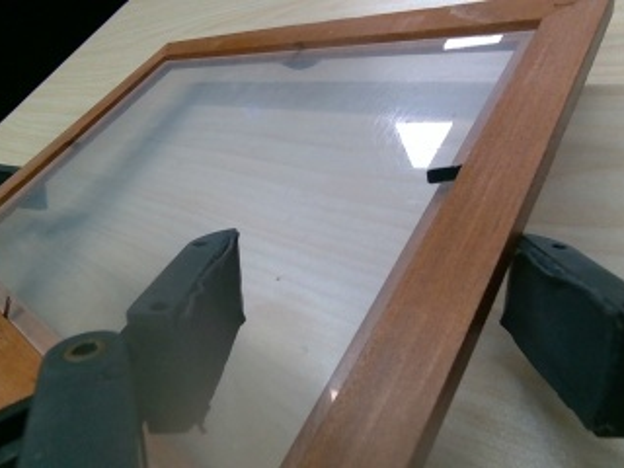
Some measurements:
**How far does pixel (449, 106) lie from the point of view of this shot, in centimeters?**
17.2 cm.

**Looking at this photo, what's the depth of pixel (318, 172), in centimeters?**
19.0 cm.

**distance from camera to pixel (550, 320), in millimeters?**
76 mm.

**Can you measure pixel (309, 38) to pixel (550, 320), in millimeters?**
223 mm.

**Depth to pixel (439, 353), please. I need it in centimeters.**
7.4 cm.

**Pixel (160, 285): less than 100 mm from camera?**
Yes.

